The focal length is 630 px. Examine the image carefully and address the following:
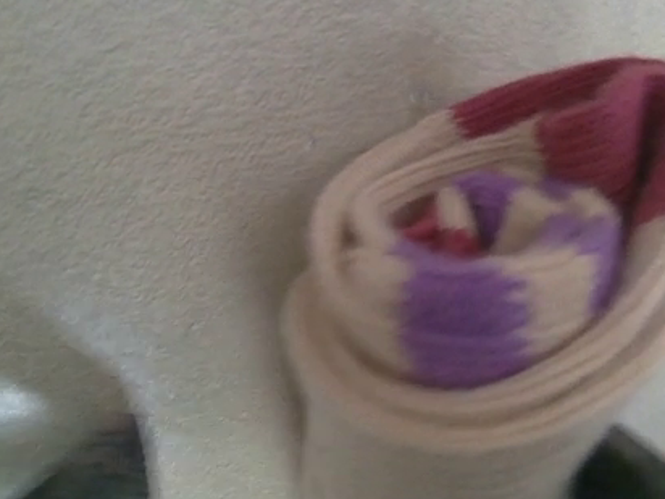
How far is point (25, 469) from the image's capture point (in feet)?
0.307

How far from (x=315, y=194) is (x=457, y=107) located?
2.7 cm

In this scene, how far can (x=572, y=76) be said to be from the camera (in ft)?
0.295

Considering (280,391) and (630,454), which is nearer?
(630,454)

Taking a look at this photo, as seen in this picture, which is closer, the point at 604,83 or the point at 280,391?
the point at 604,83

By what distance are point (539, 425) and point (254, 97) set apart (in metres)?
0.057

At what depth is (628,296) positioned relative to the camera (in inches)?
2.87

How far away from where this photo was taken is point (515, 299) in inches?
2.87

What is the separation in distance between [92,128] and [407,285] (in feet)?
0.145

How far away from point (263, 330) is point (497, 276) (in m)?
0.047

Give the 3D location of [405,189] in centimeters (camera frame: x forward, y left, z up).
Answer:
(9.5, -1.1, 0.9)

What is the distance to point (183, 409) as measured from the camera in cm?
10.4

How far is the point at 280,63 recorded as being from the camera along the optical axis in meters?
0.090

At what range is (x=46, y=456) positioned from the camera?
94mm

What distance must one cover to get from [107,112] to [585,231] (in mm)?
61

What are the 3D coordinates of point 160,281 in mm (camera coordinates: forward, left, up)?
(93, 25, -5)

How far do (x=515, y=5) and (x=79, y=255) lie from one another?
3.29 inches

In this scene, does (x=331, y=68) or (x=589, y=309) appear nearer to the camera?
(x=589, y=309)

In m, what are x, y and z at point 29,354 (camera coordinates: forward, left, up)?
(0.087, 0.041, -0.014)

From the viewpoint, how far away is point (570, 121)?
0.264 ft

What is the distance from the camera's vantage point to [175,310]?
97mm
